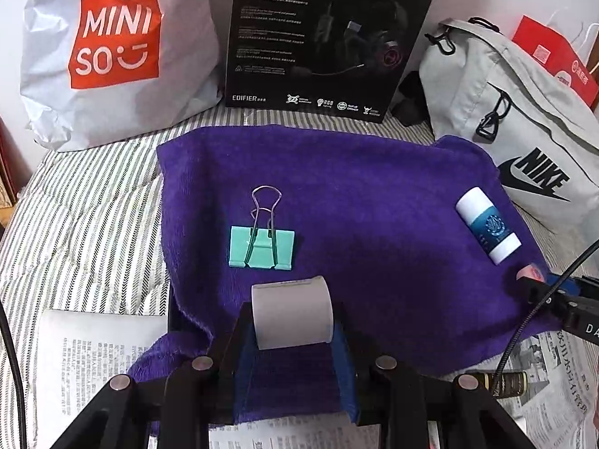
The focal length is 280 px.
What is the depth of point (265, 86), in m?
0.284
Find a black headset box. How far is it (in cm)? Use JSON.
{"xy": [328, 8], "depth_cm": 20.7}
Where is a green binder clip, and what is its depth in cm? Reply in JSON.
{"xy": [255, 247], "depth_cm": 17.9}
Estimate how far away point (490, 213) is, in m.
0.216
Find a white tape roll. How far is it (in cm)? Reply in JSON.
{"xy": [293, 312], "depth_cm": 10.3}
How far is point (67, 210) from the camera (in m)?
0.190
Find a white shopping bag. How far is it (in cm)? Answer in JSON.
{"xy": [120, 59], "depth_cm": 15.5}
